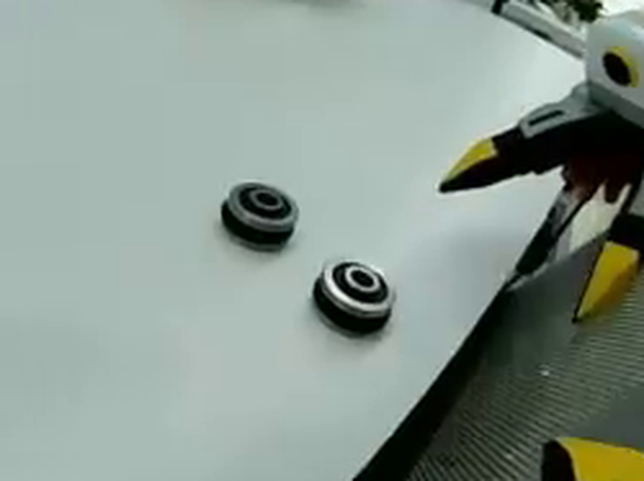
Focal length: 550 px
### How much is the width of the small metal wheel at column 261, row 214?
Close to 0.040 meters.

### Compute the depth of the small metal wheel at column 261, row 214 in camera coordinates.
Somewhere near 0.301 meters.

